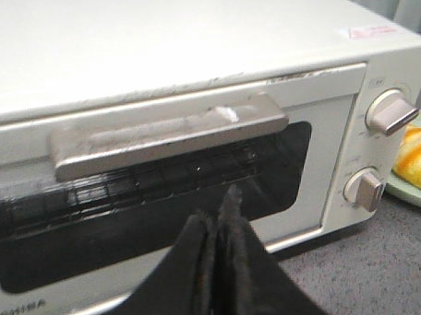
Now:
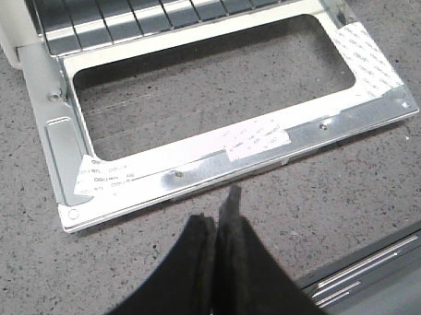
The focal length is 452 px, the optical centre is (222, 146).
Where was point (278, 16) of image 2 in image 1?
hidden
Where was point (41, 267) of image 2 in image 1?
out of view
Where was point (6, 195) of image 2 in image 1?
out of view
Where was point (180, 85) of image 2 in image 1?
out of view
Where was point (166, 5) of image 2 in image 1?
[145, 260]
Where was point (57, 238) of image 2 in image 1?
out of view
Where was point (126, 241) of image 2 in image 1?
out of view
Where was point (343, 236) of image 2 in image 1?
out of view
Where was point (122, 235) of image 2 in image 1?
out of view
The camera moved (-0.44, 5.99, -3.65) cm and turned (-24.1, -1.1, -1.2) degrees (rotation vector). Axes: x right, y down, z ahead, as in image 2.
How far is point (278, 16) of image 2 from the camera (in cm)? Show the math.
Match in image 1: hidden, so can't triangulate
Depth ≈ 40.6 cm
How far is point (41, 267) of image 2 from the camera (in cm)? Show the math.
Match in image 1: out of view, so can't triangulate
Depth ≈ 31.6 cm
